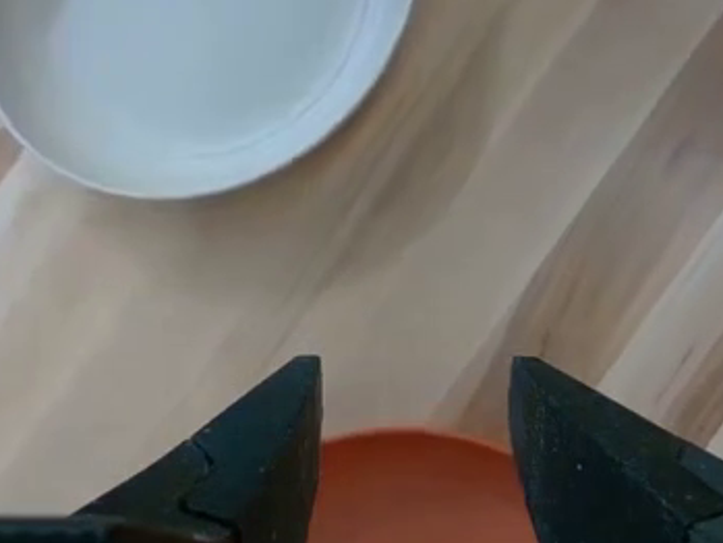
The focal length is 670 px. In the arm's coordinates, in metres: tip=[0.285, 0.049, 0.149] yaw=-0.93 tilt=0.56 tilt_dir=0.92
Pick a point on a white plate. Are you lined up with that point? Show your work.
White plate: at (189, 15)
Spot straight below the gripper: (459, 393)
Gap right in the picture: about -0.117 m
Gap up in the picture: about 0.171 m
Picture right, in the arm's axes = (cos(yaw), sin(yaw)) = (cos(-0.93), sin(-0.93)) = (0.598, -0.802)
Picture up, in the arm's axes = (-sin(yaw), cos(yaw)) = (0.802, 0.598)
Move = gap right * picture right + gap up * picture up = -0.117 * (0.598, -0.802) + 0.171 * (0.802, 0.598) = (0.067, 0.196) m
Goal = tip + move = (0.285, 0.049) + (0.067, 0.196) = (0.352, 0.245) m
Length of the move = sqrt(0.067^2 + 0.196^2) = 0.207 m
Lined up (within 0.02 m)? 0.207 >= 0.02, so no
